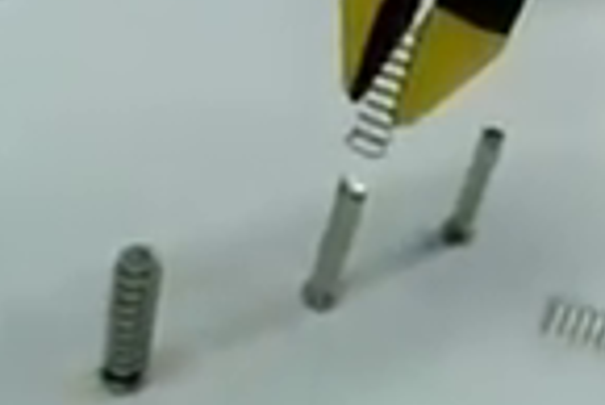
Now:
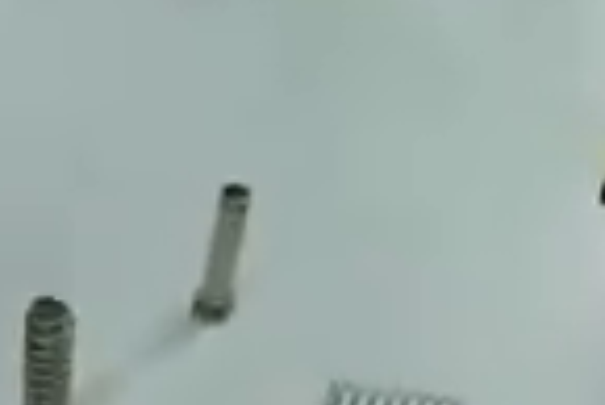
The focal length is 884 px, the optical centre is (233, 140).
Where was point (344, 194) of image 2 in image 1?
[560, 173]
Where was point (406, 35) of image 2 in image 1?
out of view
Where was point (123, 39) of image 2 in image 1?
hidden
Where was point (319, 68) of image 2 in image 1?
[541, 80]
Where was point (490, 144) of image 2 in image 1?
out of view
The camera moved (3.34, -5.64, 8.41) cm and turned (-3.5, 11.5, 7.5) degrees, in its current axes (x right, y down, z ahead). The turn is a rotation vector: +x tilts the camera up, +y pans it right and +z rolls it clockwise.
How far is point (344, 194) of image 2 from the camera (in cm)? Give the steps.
Same point in image 1: (560, 173)
Lens distortion: too large to triangulate
Estimated depth ≈ 43.1 cm
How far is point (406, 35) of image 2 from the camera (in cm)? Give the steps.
Same point in image 1: out of view, so can't triangulate
Estimated depth ≈ 60.3 cm
